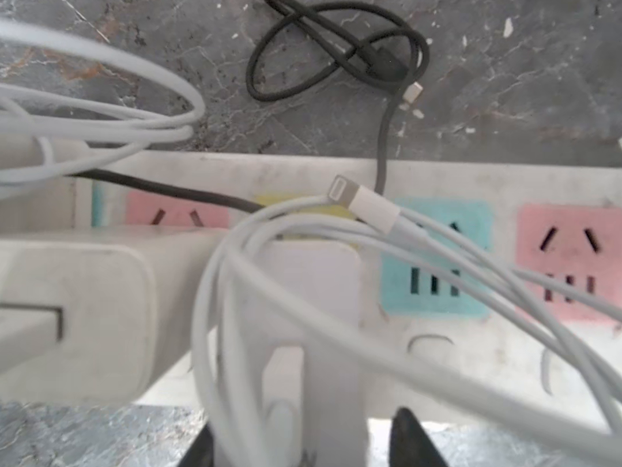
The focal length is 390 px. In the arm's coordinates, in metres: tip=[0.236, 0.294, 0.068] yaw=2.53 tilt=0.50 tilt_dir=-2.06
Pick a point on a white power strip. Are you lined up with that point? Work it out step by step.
White power strip: at (506, 201)
Spot straight below the gripper: (310, 423)
Error right in the image ≈ 0.060 m
Error up in the image ≈ 0.052 m
Image right, in the arm's axes = (cos(yaw), sin(yaw)) = (cos(2.53), sin(2.53)) = (-0.819, 0.574)
Image up, in the arm's axes = (-sin(yaw), cos(yaw)) = (-0.574, -0.819)
Move = error right * image right + error up * image up = 0.060 * (-0.819, 0.574) + 0.052 * (-0.574, -0.819) = (-0.079, -0.008) m
Goal = tip + move = (0.236, 0.294) + (-0.079, -0.008) = (0.157, 0.286) m
Length of the move = sqrt((-0.079)^2 + (-0.008)^2) = 0.079 m
Lined up (within 0.02 m)? 0.079 >= 0.02, so no
